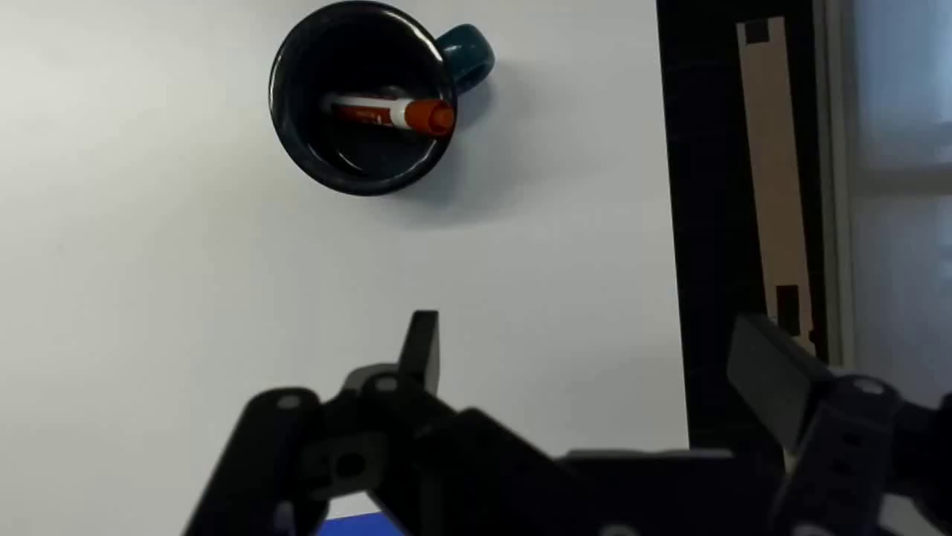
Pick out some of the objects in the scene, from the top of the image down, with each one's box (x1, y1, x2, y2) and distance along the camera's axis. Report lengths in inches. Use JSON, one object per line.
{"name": "dark teal mug", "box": [269, 1, 495, 196], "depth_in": 12.7}
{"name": "beige strip", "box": [736, 17, 815, 353], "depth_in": 49.0}
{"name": "blue object", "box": [436, 24, 495, 94], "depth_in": 12.3}
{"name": "orange marker", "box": [321, 93, 455, 137], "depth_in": 11.2}

